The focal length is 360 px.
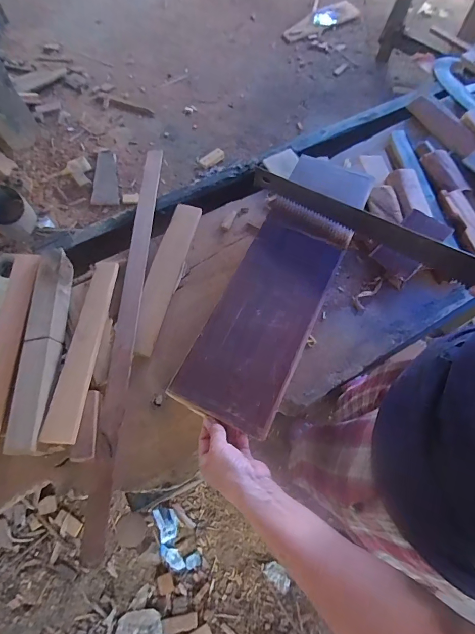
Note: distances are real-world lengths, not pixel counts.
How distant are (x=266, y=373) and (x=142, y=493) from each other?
261 mm

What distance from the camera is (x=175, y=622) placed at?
3.387 ft

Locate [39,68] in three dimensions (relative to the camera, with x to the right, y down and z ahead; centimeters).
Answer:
(-115.0, -144.7, 207.0)

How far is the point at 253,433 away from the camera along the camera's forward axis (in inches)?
17.77

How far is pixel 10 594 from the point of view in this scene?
103.8 centimetres

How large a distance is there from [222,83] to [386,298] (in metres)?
1.821

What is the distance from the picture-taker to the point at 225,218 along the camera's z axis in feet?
2.347

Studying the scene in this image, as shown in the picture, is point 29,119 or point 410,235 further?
point 29,119

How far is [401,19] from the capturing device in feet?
5.959

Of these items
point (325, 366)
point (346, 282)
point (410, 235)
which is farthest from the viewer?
point (346, 282)

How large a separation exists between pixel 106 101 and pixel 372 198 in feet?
5.994

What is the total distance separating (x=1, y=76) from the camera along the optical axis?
1499mm

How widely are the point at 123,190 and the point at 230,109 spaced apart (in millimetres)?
744

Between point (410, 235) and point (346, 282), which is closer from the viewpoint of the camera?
point (410, 235)

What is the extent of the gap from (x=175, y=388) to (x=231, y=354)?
0.089m

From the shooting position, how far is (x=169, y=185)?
1.665 m

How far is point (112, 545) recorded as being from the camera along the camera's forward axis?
3.587 ft

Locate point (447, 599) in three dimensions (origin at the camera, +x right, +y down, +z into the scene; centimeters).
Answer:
(21.4, 28.8, 36.3)

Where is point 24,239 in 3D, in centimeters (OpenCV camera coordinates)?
(-90.8, -32.9, 151.9)

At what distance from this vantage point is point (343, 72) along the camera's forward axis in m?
2.039

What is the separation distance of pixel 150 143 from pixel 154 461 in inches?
66.79

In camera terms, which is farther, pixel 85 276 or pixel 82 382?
pixel 85 276

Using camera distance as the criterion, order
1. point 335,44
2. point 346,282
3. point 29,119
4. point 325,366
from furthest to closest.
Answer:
point 335,44, point 29,119, point 346,282, point 325,366
